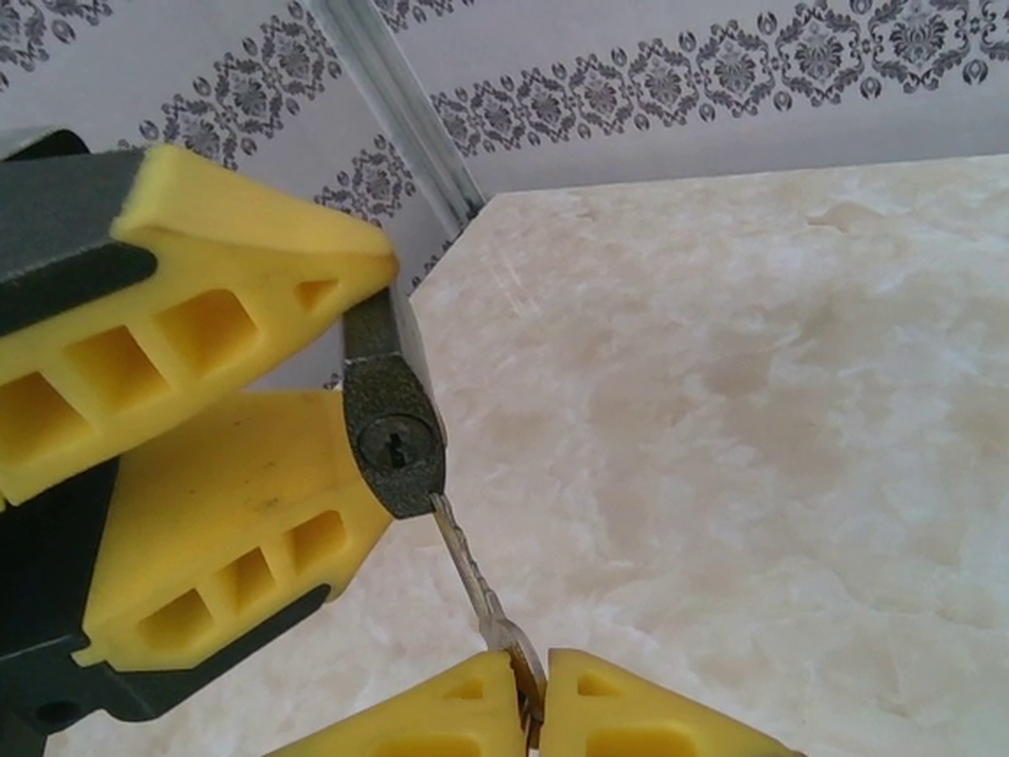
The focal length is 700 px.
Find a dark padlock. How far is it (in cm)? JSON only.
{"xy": [386, 400], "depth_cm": 9.7}
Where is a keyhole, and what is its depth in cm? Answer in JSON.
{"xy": [393, 449], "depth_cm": 10.2}
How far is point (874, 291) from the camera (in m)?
0.401
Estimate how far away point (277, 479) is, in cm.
11.5
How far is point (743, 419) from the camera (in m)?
0.386
